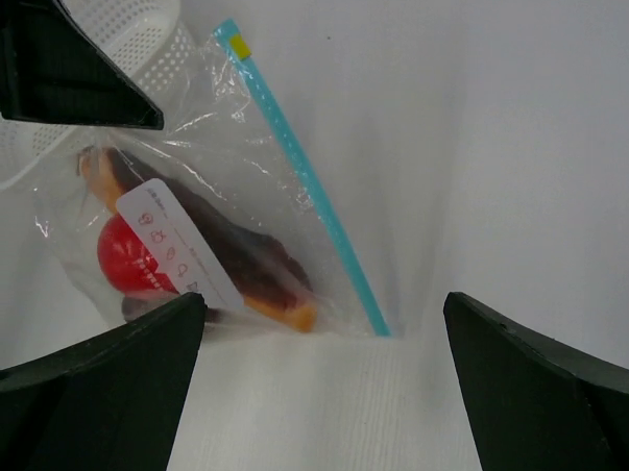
### If the red tomato at (128, 266) were slid left in the camera's view with the gripper held still, would the two get closer?
No.

### If the gripper moved a little to the right in this view, would it get closer to the red tomato at (128, 266)?
No.

### To push the bag at (151, 227) off the nearer of the photo's left and right edges, which side of it do I poke, right or left?
Right.

